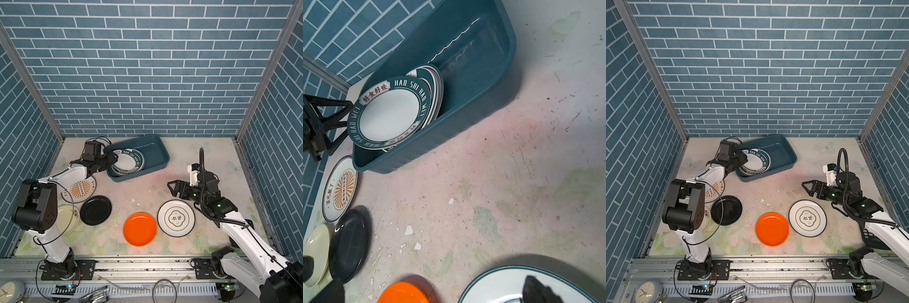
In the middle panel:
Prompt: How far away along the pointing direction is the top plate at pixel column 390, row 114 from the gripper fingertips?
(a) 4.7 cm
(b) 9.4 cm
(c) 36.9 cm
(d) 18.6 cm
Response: c

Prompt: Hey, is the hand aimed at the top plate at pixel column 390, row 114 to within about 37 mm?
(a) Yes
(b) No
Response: b

